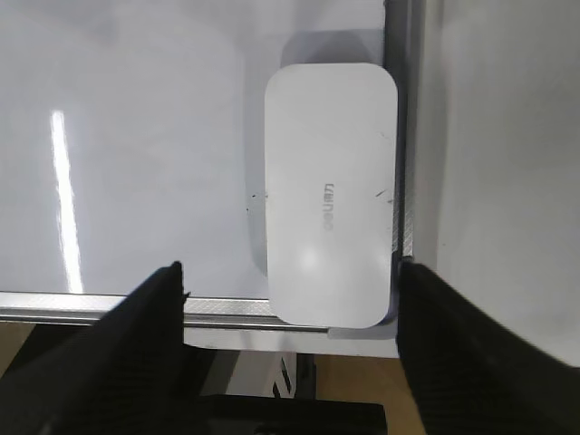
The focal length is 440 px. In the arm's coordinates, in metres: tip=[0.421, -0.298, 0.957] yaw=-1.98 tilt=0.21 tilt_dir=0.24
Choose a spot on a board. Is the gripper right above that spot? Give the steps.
Board: pixel (136, 136)
Spot straight below the gripper: (309, 202)
Offset right in the picture: about -0.099 m
Offset up in the picture: about 0.026 m
Picture right, in the arm's axes = (cos(yaw), sin(yaw)) = (cos(-1.98), sin(-1.98)) = (-0.398, -0.917)
Picture up, in the arm's axes = (-sin(yaw), cos(yaw)) = (0.917, -0.398)
Move = offset right * picture right + offset up * picture up = -0.099 * (-0.398, -0.917) + 0.026 * (0.917, -0.398) = (0.063, 0.080) m
Target = tip + move = (0.421, -0.298) + (0.063, 0.080) = (0.484, -0.218) m
Distance to move = sqrt(0.063^2 + 0.080^2) = 0.102 m
Lined up (within 0.02 m)? 0.102 >= 0.02, so no
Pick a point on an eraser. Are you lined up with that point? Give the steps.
Eraser: pixel (331, 195)
Spot straight below the gripper: (309, 202)
Offset right in the picture: about 0.010 m
Offset up in the picture: about 0.003 m
Picture right, in the arm's axes = (cos(yaw), sin(yaw)) = (cos(-1.98), sin(-1.98)) = (-0.398, -0.917)
Picture up, in the arm's axes = (-sin(yaw), cos(yaw)) = (0.917, -0.398)
Move = offset right * picture right + offset up * picture up = 0.010 * (-0.398, -0.917) + 0.003 * (0.917, -0.398) = (-0.001, -0.010) m
Target = tip + move = (0.421, -0.298) + (-0.001, -0.010) = (0.420, -0.308) m
Distance to move = sqrt((-0.001)^2 + (-0.010)^2) = 0.010 m
Lined up (within 0.02 m)? 0.010 < 0.02, so yes
